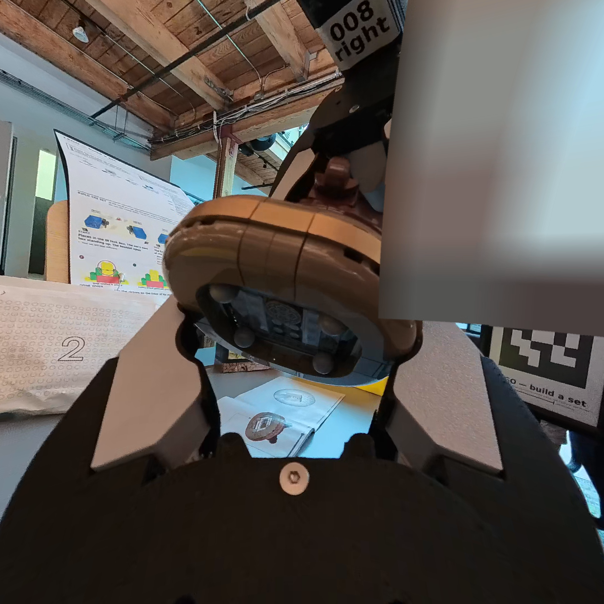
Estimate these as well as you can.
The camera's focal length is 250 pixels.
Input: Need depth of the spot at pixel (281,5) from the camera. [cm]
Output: Roughly 226.3 centimetres
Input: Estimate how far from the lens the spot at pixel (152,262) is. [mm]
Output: Roughly 559 millimetres
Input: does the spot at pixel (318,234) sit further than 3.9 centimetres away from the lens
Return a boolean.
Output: True
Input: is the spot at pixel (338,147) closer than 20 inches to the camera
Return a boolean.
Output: True
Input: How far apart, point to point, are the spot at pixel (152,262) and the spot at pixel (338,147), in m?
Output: Roughly 0.534 metres
